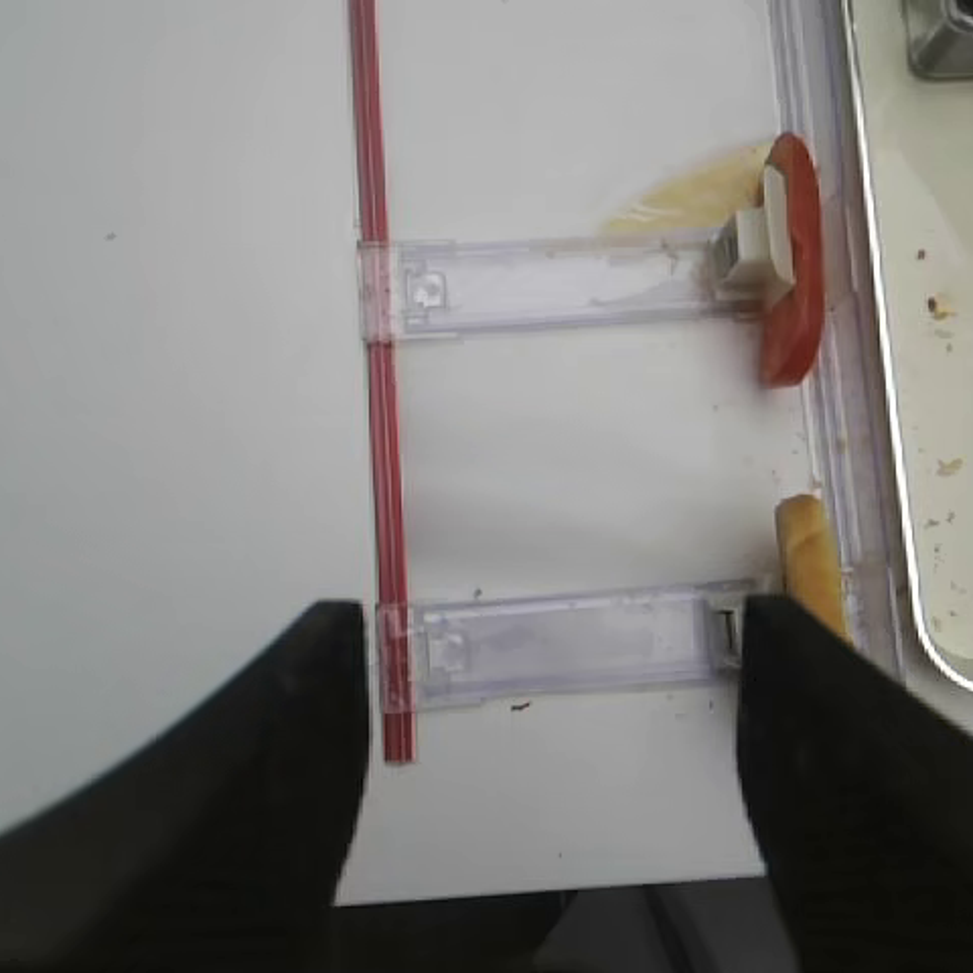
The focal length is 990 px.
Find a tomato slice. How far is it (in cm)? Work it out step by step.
Pixel: (795, 323)
Edge pixels: (791, 384), (798, 139)
Span in the image = √((798 - 791)² + (384 - 139)²) = 245 px
True span ≈ 8.7 cm
Distance = focal length · true span / span in the image = 990 · 8.7 / 245 = 35.2 cm
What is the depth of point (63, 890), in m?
0.061
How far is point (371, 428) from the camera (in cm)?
37.2
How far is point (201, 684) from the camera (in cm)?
35.9
